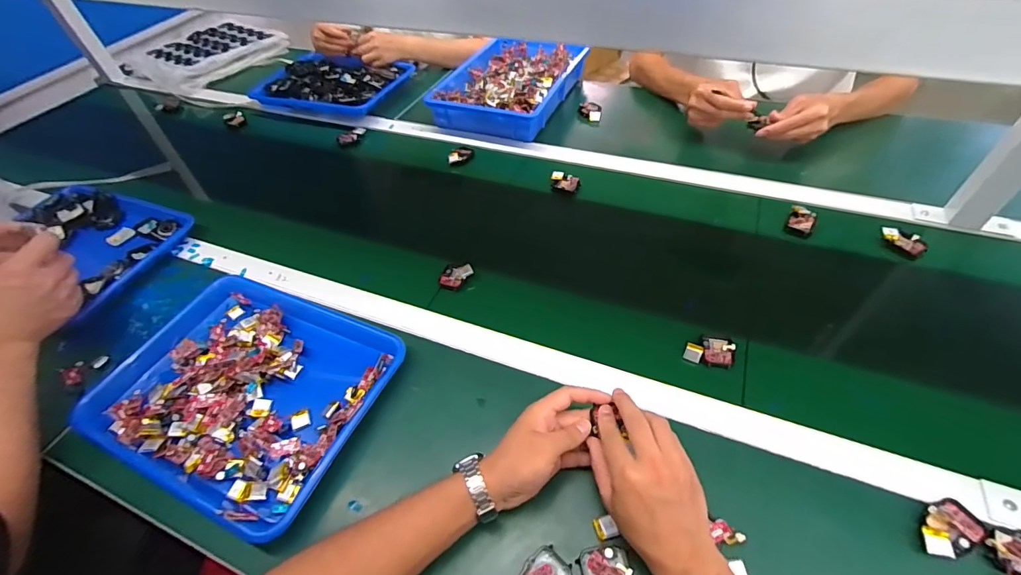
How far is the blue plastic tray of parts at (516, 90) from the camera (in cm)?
97.4
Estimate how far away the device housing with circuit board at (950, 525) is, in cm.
40.1
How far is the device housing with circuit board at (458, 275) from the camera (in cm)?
64.7
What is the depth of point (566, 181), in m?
0.769
